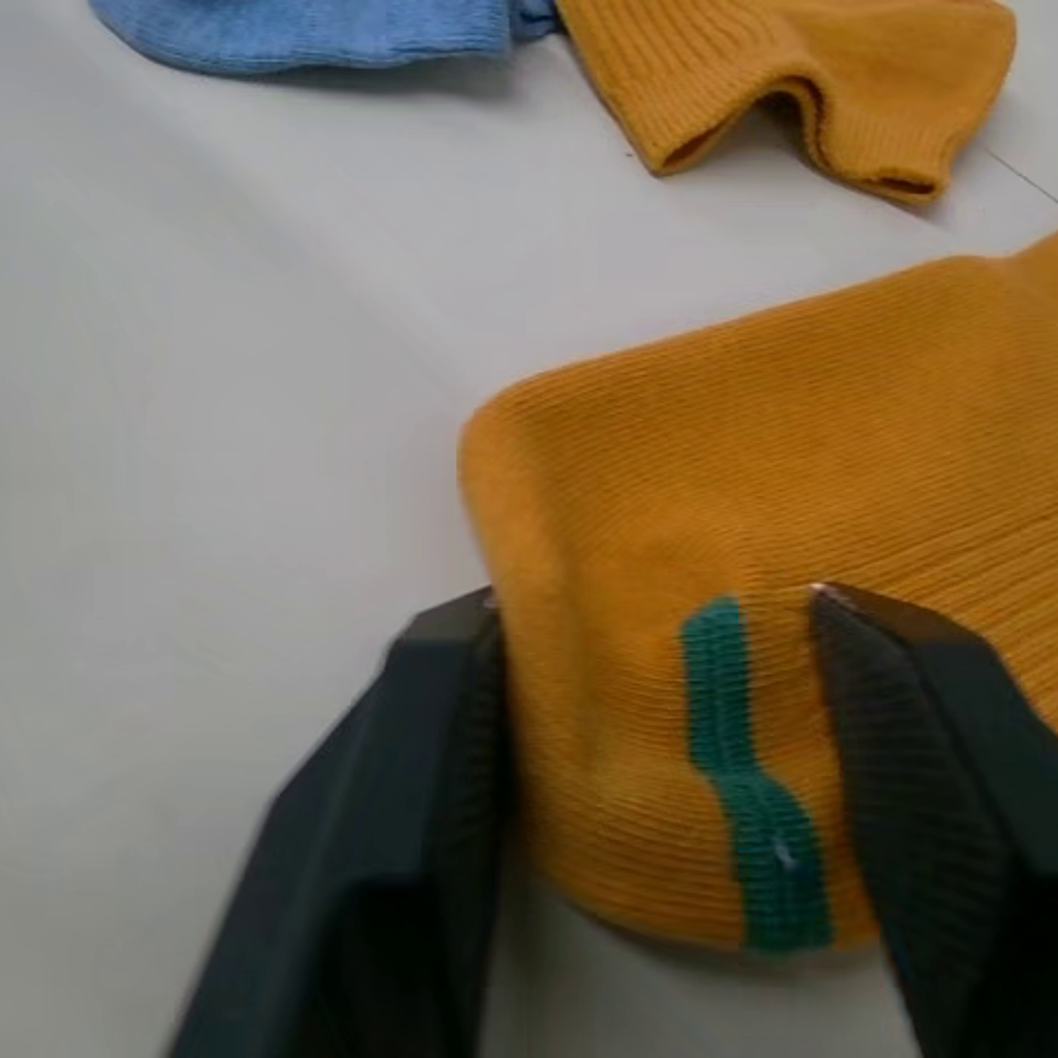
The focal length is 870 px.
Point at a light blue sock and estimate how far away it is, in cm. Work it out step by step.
Pixel: (192, 34)
Opposite edges: (120, 37), (538, 37)
Apparent size = 538 - 120 = 418 px
Actual size: about 7.2 cm
Distance = focal length * actual size / apparent size = 870 * 7.2 / 418 = 15.0 cm
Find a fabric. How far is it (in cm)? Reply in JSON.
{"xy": [1041, 446], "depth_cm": 12.4}
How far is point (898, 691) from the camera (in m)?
0.074
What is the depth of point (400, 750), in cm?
6.5
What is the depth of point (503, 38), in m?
0.145
